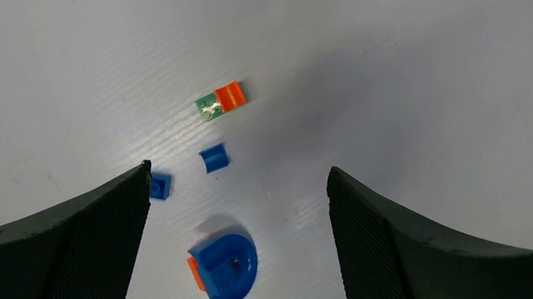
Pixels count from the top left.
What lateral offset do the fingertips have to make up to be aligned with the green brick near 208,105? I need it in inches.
Left 1 inch.

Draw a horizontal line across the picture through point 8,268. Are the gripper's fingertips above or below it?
In the picture, the gripper's fingertips are above point 8,268.

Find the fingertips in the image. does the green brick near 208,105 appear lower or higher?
The green brick near 208,105 is higher in the image.

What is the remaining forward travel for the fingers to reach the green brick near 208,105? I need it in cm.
~8 centimetres.

